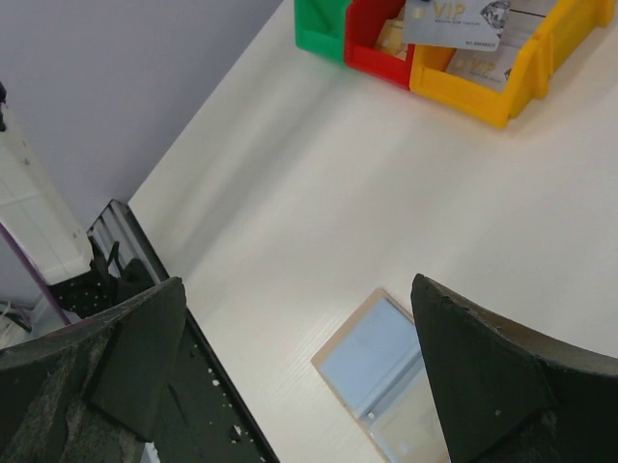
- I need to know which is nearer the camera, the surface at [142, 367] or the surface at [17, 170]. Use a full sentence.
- Between the surface at [142, 367] and the surface at [17, 170], the one closer to the camera is the surface at [142, 367].
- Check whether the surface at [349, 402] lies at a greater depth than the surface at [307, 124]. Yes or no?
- No.
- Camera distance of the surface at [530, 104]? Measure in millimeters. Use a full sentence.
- The distance from the camera to the surface at [530, 104] is 367 millimetres.
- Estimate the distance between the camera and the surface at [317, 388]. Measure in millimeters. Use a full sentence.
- The distance between the lens and the surface at [317, 388] is 375 millimetres.
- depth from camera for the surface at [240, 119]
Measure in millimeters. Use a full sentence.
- Looking through the camera, the surface at [240, 119] is about 633 millimetres away.
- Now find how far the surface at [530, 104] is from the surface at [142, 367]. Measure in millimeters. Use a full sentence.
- The real-world distance between the surface at [142, 367] and the surface at [530, 104] is approximately 407 millimetres.
